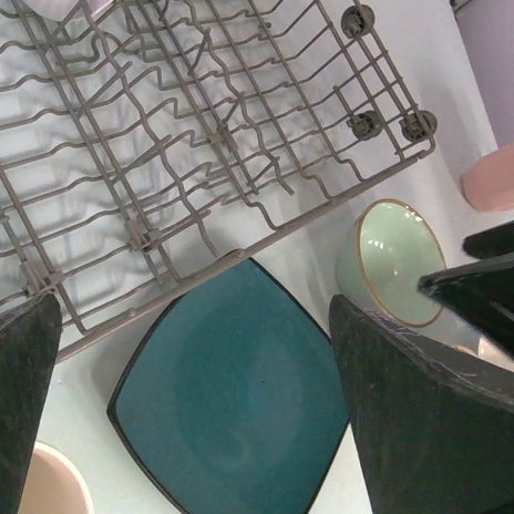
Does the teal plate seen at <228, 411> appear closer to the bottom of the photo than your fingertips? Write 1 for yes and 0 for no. 1
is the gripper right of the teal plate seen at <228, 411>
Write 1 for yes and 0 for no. 0
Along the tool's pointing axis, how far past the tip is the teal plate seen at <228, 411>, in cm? 5.2 cm
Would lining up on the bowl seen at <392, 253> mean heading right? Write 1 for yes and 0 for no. 1
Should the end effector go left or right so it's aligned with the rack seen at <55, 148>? left
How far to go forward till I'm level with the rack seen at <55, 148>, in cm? 20.2 cm
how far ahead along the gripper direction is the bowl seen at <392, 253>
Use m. 0.218 m
